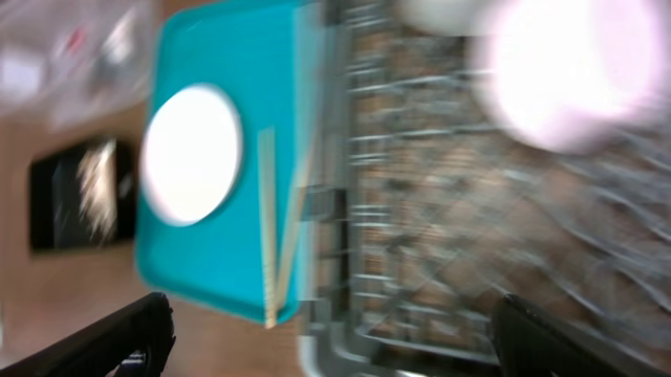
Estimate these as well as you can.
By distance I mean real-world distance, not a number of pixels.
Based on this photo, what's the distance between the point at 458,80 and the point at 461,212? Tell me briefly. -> Around 4.9 inches, point to point.
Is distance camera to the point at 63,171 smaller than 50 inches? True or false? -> true
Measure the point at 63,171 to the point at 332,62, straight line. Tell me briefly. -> About 24.3 inches.
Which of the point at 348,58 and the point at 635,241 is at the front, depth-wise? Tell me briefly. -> The point at 635,241 is nearer the lens.
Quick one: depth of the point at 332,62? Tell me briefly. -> 13.3 inches, roughly.
